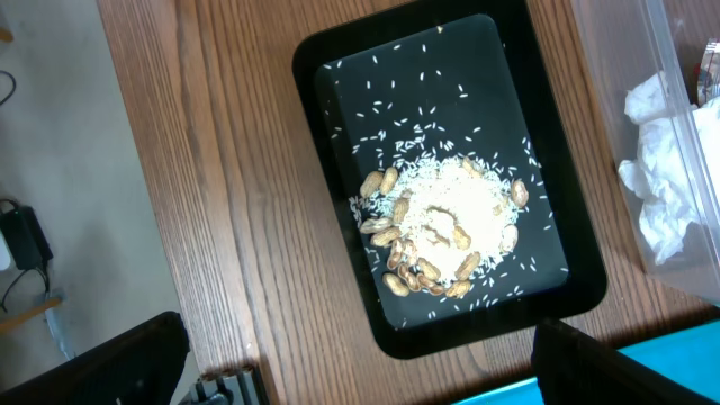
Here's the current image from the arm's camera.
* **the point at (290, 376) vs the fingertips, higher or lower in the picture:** Lower.
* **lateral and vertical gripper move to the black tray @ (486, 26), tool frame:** 10.9 cm right, 7.2 cm up.
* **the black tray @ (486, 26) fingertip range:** 31.0 cm.
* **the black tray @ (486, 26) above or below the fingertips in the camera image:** Above.
